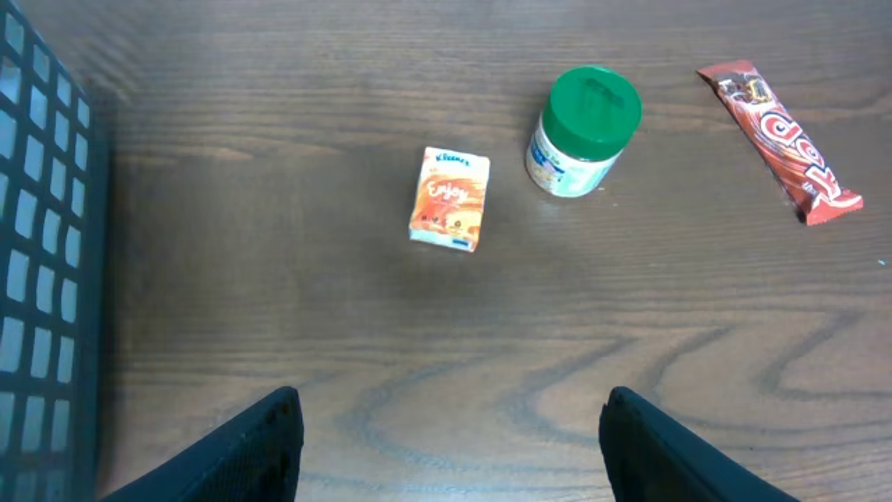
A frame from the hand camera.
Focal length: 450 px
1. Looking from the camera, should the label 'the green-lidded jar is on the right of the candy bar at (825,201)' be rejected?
Yes
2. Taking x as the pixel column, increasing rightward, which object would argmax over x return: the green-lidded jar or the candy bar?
The candy bar
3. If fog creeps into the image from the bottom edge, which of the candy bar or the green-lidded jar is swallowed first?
The candy bar
